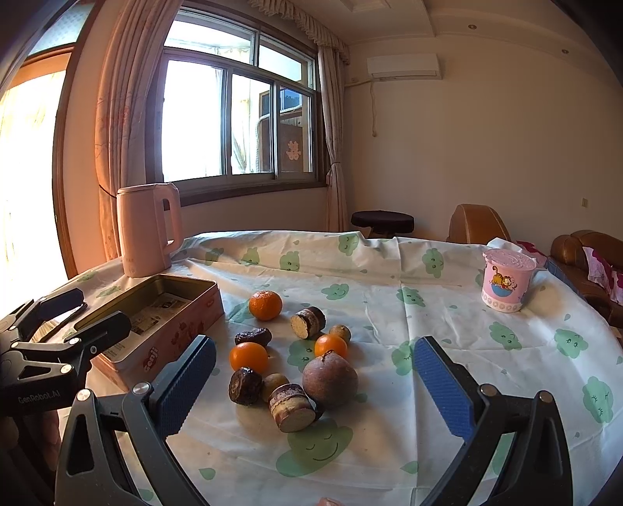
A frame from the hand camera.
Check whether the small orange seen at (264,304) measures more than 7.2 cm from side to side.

no

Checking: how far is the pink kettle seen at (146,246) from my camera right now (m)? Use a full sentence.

The estimated depth of the pink kettle seen at (146,246) from the camera is 0.456 m.

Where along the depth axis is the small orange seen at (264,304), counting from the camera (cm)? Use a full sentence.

The distance from the camera to the small orange seen at (264,304) is 30.7 cm.

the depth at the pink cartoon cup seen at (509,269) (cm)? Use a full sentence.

The distance between the lens and the pink cartoon cup seen at (509,269) is 27.5 cm.

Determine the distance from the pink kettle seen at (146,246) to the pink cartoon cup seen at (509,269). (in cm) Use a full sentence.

A straight line from the pink kettle seen at (146,246) to the pink cartoon cup seen at (509,269) would be 71.4 cm long.

